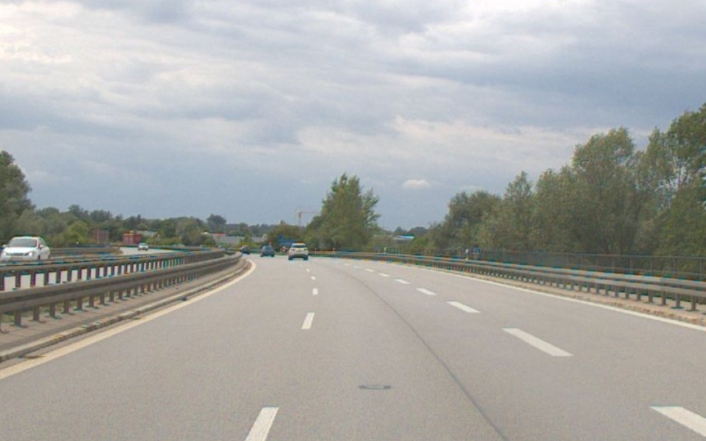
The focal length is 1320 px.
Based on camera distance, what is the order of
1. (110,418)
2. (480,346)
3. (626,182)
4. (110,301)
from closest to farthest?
1. (110,418)
2. (480,346)
3. (110,301)
4. (626,182)

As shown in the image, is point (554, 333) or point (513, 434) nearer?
point (513, 434)

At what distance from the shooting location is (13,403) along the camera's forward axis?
12680 mm

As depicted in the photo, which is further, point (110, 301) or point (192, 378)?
point (110, 301)

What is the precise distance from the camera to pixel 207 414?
11.8m

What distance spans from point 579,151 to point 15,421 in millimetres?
67943

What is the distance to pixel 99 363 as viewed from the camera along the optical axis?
16.9m

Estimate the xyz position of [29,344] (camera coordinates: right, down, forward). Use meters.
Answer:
(-4.65, 1.69, 19.20)

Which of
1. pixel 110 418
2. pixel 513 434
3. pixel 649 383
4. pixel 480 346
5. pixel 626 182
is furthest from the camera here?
pixel 626 182

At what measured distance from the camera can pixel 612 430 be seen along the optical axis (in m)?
10.6

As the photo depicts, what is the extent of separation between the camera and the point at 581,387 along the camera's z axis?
14.0m

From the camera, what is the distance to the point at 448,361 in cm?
1715

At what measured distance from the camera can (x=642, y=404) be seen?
1230cm

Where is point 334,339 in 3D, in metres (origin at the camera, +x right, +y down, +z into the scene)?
(-0.29, 1.82, 21.18)

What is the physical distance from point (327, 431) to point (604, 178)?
68.6m

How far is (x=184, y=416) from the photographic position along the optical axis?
1170cm

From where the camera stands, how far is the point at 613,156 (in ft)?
251

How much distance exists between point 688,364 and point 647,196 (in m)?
64.3

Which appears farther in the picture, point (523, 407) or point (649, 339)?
point (649, 339)

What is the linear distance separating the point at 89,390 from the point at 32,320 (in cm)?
964

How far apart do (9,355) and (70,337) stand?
3.49 m

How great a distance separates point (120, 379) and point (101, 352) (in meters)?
4.04

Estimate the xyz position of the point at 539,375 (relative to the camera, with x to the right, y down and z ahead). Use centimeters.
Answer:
(215, 171, 1514)
